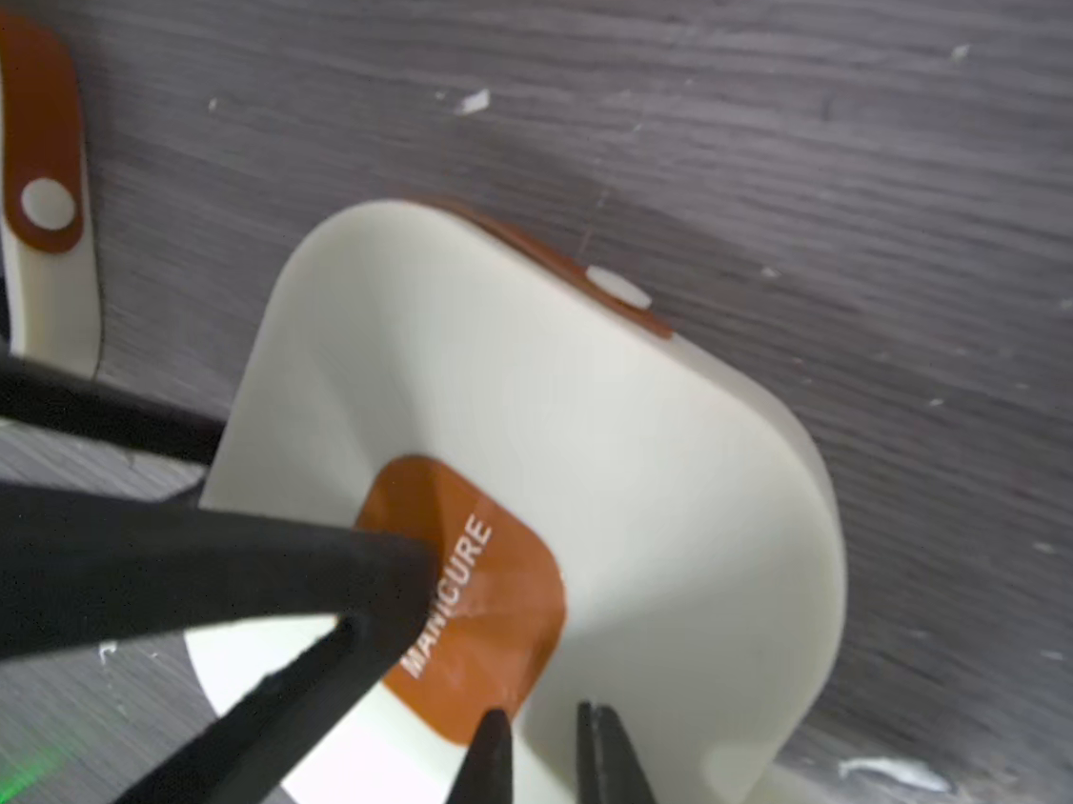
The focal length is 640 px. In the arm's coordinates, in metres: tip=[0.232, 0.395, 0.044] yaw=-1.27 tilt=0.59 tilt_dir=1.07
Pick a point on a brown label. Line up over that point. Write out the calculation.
Brown label: at (470, 588)
Where the gripper would land: (640, 648)
Offset right in the picture ≈ -0.017 m
Offset up in the picture ≈ 0.019 m
Picture right, in the arm's axes = (cos(yaw), sin(yaw)) = (cos(-1.27), sin(-1.27)) = (0.296, -0.955)
Picture up, in the arm's axes = (-sin(yaw), cos(yaw)) = (0.955, 0.296)
Move = offset right × picture right + offset up × picture up = -0.017 × (0.296, -0.955) + 0.019 × (0.955, 0.296) = (0.013, 0.022) m
Goal = tip + move = (0.232, 0.395) + (0.013, 0.022) = (0.245, 0.417) m
Distance to move = √(0.013² + 0.022²) = 0.026 m
Lined up before moving (within 0.02 m)? 0.026 ≥ 0.02, so no
